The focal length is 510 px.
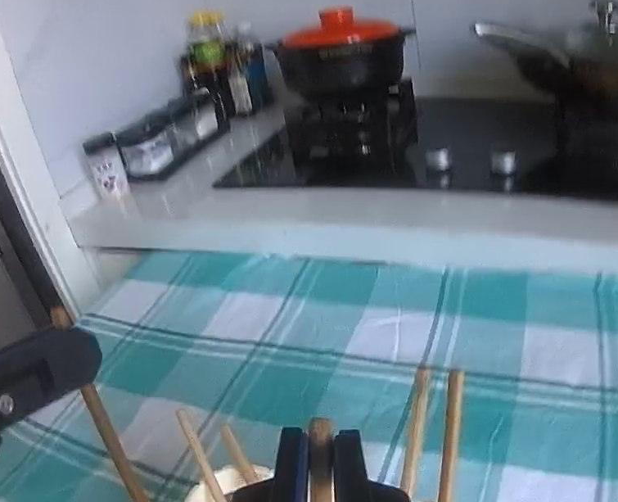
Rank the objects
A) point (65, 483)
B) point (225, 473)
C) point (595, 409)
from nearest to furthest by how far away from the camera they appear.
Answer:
point (225, 473) < point (595, 409) < point (65, 483)

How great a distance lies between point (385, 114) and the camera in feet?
2.606

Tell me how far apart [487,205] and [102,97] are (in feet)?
2.260

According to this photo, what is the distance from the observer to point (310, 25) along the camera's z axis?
1.055 meters

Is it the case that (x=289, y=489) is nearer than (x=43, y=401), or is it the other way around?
(x=289, y=489)

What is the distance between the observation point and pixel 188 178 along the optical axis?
0.831 metres

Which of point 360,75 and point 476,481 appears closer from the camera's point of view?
point 476,481

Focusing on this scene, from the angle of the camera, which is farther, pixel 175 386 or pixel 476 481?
pixel 175 386

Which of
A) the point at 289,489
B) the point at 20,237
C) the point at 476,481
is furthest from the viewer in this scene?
the point at 20,237

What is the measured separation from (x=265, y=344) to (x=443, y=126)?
1.703ft

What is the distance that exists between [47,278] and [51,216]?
113 mm

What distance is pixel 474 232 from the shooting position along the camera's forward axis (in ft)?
1.774

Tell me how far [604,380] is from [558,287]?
13.6 cm

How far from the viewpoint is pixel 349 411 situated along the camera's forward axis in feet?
1.395

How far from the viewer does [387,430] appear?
15.77 inches

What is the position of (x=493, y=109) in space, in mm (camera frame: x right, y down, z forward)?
(344, -273, 878)

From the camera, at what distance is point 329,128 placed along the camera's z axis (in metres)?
0.811

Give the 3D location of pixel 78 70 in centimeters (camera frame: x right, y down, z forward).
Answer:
(-40.2, -32.6, 78.1)

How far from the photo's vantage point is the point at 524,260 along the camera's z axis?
0.529 meters

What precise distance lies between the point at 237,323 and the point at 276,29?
0.790 metres

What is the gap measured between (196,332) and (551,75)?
22.31 inches

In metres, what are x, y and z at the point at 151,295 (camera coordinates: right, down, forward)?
(-0.210, 0.056, 0.645)

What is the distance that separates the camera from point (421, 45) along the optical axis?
994mm
